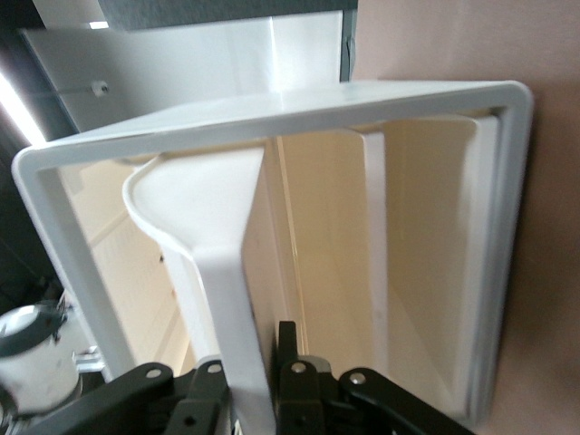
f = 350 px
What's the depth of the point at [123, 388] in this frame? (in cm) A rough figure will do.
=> The camera is 10 centimeters from the point at [123, 388].
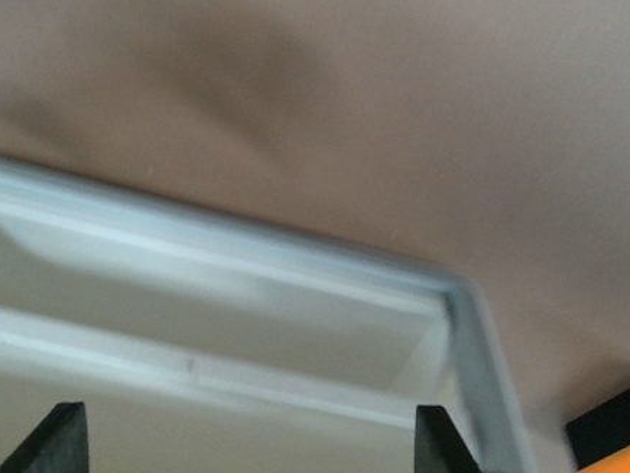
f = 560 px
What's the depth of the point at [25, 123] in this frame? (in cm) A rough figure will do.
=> The camera is 25 centimeters from the point at [25, 123].
